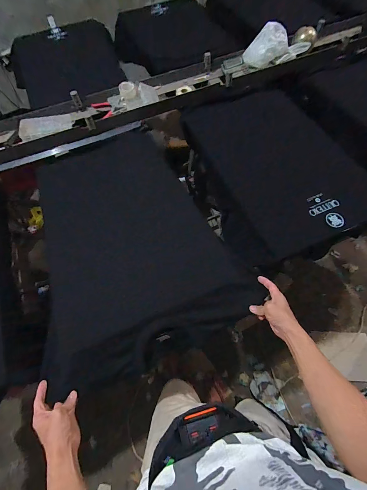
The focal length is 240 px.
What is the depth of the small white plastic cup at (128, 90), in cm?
91.1
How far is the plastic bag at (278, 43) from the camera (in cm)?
94.2
